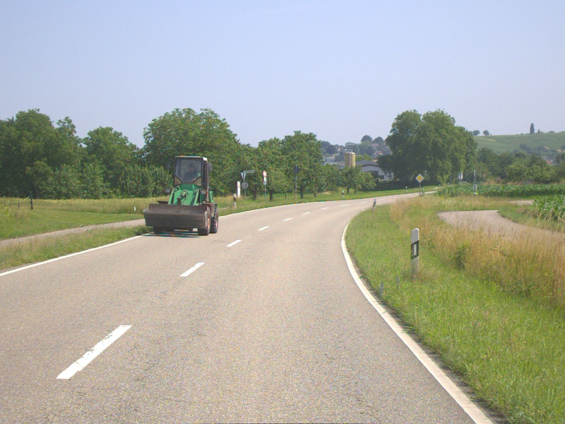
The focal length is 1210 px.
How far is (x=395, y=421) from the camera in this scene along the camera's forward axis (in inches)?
334

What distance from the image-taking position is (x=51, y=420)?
8.17 m

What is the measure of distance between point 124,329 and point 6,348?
2.01 m

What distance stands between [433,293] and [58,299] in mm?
5180

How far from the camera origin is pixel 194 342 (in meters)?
12.7

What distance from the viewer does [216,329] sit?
544 inches

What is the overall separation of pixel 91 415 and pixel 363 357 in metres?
4.01

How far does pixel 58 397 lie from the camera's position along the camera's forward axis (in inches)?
360

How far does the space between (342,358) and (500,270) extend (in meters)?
9.46

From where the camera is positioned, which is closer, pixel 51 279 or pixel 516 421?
pixel 516 421

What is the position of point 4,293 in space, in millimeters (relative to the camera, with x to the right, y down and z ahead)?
(-4011, 1170, 17465)

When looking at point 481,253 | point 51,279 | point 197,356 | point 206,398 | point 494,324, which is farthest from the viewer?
point 481,253

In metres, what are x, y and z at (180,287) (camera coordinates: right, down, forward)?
(-1.64, 1.21, 19.53)

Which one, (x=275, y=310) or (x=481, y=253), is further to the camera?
(x=481, y=253)

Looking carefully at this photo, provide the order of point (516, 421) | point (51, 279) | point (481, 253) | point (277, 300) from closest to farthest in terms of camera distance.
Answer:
1. point (516, 421)
2. point (277, 300)
3. point (51, 279)
4. point (481, 253)

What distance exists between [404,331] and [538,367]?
4323mm

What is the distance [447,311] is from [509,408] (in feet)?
18.7

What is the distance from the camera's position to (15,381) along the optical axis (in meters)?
9.82

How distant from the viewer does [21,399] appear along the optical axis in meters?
9.04

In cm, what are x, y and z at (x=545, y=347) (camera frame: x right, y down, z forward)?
(246, 126, 1133)

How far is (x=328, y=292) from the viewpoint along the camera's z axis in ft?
63.4

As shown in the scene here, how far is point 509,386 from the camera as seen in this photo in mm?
8881

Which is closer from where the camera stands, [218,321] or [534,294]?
[218,321]
